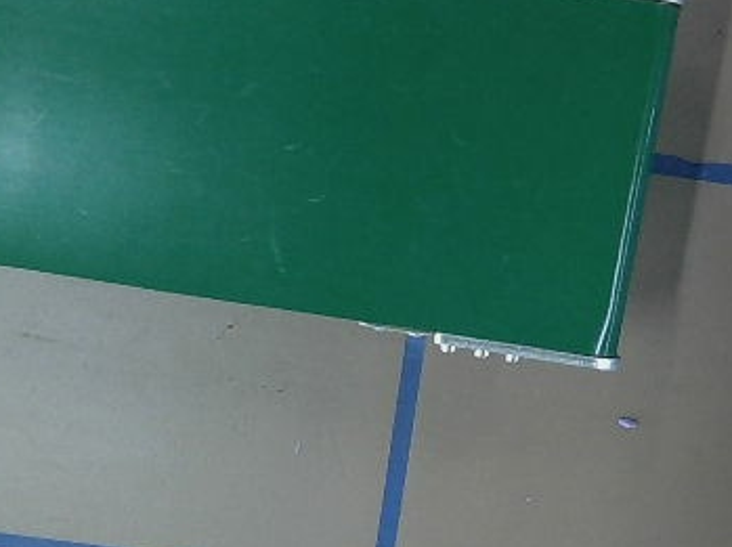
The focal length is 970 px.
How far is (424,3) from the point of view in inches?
15.66

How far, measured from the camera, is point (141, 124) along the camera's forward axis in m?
0.416

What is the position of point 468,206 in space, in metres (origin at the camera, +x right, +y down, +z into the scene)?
(0.043, -0.028, 0.405)

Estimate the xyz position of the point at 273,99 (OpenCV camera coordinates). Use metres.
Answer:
(-0.037, -0.071, 0.409)

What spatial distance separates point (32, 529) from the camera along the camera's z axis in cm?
52.0

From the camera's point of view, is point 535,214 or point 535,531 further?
point 535,531

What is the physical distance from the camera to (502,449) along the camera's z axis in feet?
1.611

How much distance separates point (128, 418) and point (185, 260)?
0.126m

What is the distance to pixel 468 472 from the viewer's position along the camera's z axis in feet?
1.622

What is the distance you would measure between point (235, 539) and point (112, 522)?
0.064 meters

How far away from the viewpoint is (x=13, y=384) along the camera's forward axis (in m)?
0.511

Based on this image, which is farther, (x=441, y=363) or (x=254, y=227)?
(x=441, y=363)

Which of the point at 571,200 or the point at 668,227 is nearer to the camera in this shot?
the point at 571,200

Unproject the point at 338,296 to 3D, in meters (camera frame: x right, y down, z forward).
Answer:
(-0.011, 0.010, 0.414)

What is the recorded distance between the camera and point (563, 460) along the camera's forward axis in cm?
48.9

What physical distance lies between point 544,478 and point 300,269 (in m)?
0.177

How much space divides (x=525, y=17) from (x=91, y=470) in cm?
31.3

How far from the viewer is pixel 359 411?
496mm

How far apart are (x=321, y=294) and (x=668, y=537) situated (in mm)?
230

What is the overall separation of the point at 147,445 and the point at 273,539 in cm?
8.1

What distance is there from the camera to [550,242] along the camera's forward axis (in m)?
0.403
